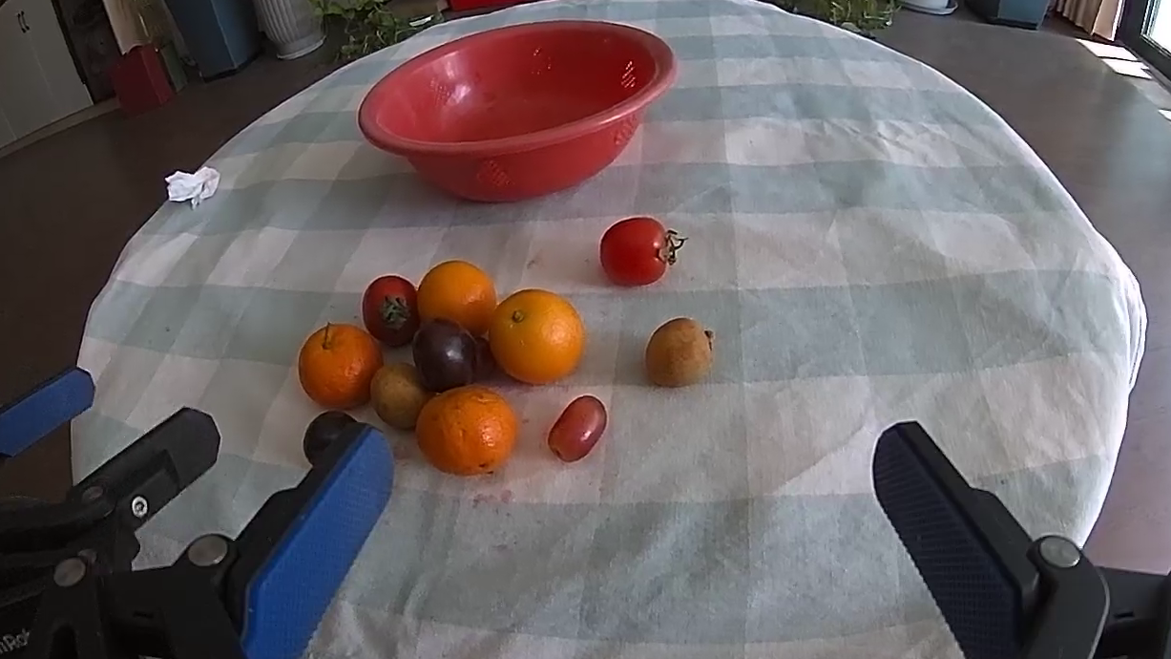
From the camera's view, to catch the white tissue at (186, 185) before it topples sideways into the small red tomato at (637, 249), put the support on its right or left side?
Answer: Right
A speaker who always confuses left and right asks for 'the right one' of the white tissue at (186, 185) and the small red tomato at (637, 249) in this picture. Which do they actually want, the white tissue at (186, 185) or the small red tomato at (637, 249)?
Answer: The white tissue
